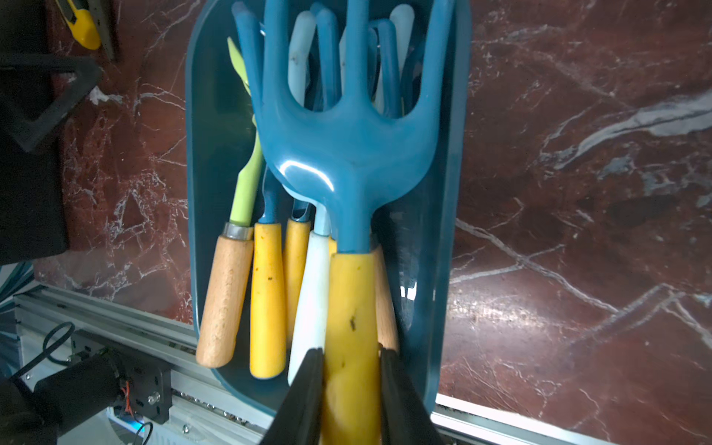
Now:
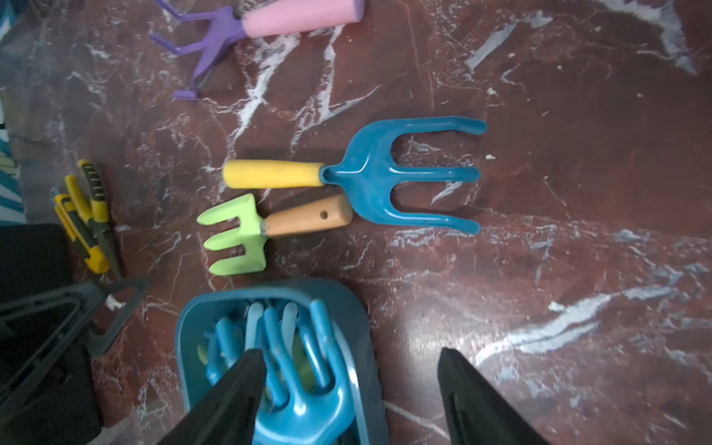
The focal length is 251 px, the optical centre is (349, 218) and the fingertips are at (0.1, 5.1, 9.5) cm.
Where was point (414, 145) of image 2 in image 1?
out of view
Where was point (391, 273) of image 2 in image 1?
[490, 31]
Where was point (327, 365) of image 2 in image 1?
[403, 83]
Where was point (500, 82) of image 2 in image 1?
out of view
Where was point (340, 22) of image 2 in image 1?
out of view
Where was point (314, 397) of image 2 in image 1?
[377, 115]
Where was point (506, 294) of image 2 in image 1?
[655, 53]
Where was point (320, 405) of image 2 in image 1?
[385, 128]
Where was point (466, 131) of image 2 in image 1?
out of view
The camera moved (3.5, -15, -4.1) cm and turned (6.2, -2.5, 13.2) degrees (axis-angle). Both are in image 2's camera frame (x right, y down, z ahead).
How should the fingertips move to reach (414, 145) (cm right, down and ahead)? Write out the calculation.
Match in image 1: out of view, so can't triangulate
Estimated depth ≈ 18.9 cm
Right of the camera ≈ 4.9 cm
Down from the camera ≈ -5.2 cm
Offset = (right, down, depth) - fingertips = (4.9, -5.2, 18.9) - (0.1, 5.1, 9.5) = (4.8, -10.3, 9.4) cm
Between the fingers? no
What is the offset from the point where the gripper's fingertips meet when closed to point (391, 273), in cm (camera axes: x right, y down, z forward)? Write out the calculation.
Match in image 1: (490, 31)
Lens distortion: small
Corrected for the turn = (490, 31) rotated by (-6.2, 2.5, -13.2) degrees = (452, 41)
Parallax in y = 41 - 273 = -232 px
Pixels from centre = 41 - 218 = -177 px
Depth = (focal length * move down - pixels from centre * move ahead) / parallax = (251 * (-15) - (-177) * (-4.1)) / (-232) = (-3765 - 725.7) / (-232) = -4490.7 / (-232) = 19.4 cm
Right of the camera ≈ 3.3 cm
Down from the camera ≈ 3.9 cm
Offset = (right, down, depth) - fingertips = (3.3, 3.9, 19.4) - (0.1, 5.1, 9.5) = (3.2, -1.2, 9.9) cm
Between the fingers? no
